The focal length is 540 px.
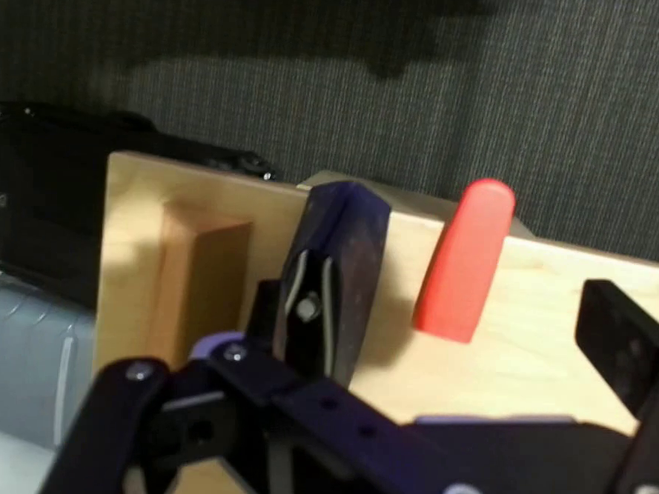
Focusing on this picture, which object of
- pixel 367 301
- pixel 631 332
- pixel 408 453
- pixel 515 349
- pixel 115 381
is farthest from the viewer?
pixel 515 349

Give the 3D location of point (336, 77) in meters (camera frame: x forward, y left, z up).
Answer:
(1.104, -0.015, 0.345)

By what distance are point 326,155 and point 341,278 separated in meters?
0.898

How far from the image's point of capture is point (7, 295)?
1117mm

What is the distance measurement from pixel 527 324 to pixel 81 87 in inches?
44.11

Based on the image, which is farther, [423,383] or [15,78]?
[15,78]

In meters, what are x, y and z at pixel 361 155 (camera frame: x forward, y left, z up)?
(1.136, -0.067, 0.192)

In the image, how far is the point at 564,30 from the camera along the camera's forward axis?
1027 millimetres

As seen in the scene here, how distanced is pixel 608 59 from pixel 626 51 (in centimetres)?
3.2

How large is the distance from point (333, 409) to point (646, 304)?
1.178ft

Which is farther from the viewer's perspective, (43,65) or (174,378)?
(43,65)

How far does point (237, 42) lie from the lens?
111.5cm

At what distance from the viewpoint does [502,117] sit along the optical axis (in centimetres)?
108.0

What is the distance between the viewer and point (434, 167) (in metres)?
1.122

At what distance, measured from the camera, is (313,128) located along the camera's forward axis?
1136 millimetres

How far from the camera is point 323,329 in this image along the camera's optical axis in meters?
0.279

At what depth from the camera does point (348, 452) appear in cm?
8.1
